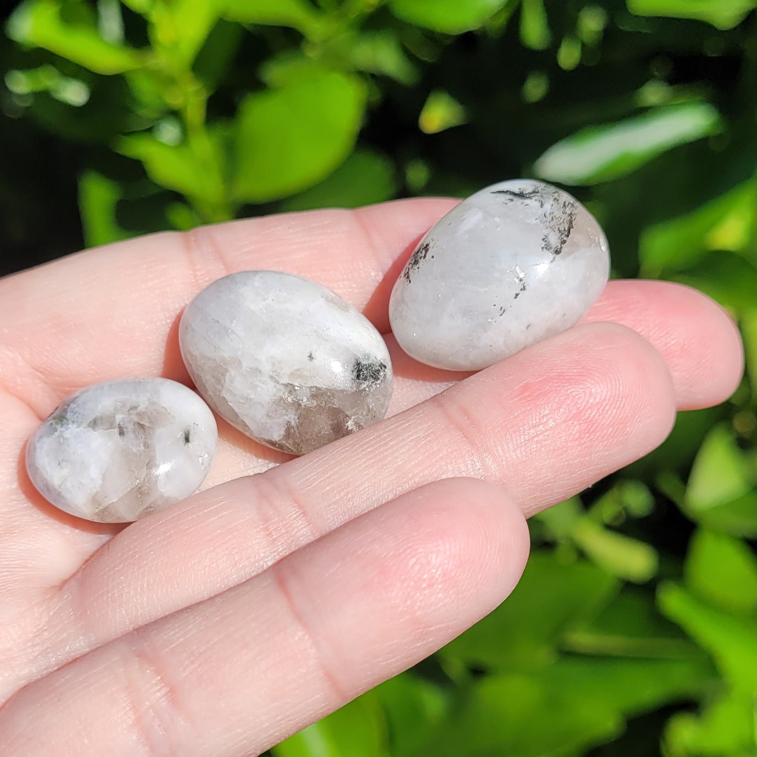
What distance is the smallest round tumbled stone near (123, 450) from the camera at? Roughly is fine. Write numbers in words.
twelve centimetres
